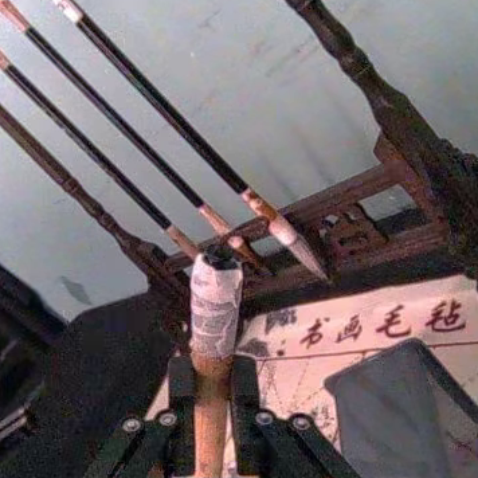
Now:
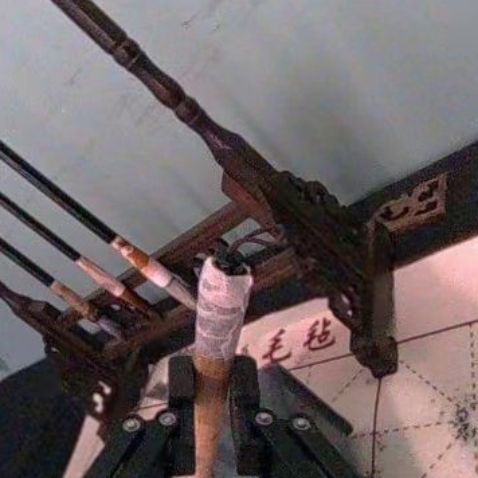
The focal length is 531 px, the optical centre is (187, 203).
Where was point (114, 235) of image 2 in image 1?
[245, 186]
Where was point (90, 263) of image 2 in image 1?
[212, 212]
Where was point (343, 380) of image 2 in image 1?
[474, 367]
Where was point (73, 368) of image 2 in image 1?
[172, 312]
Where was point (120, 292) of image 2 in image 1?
[237, 244]
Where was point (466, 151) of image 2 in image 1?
out of view
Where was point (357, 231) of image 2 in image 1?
out of view
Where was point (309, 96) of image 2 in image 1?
[468, 60]
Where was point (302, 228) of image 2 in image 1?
[459, 203]
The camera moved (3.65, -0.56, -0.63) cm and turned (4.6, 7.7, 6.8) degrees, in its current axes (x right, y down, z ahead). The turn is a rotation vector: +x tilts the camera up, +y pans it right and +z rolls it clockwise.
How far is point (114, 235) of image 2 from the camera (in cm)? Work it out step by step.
Match in image 1: (245, 186)
Lens distortion: small
With the camera's turn undone = (245, 186) rotated by (-4.6, -7.7, -6.8) degrees = (174, 226)
Disparity in x = 174 − 114 = 60 px
Pixels from centre = 174 − 187 = -13 px
Depth = (focal length × move right − pixels from centre × move ahead) ÷ disparity = (531 × 3.65 − (-13) × (-0.63)) ÷ 60 = (1938.15 − 8.19) ÷ 60 = 1929.96 ÷ 60 = 32.2 cm
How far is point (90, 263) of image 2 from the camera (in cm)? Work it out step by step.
Match in image 1: (212, 212)
Lens distortion: small
With the camera's turn undone = (212, 212) rotated by (-4.6, -7.7, -6.8) degrees = (144, 256)
Disparity in x = 144 − 90 = 54 px
Pixels from centre = 144 − 187 = -43 px
Depth = (focal length × move right − pixels from centre × move ahead) ÷ disparity = (531 × 3.65 − (-43) × (-0.63)) ÷ 54 = (1938.15 − 27.09) ÷ 54 = 1911.06 ÷ 54 = 35.4 cm
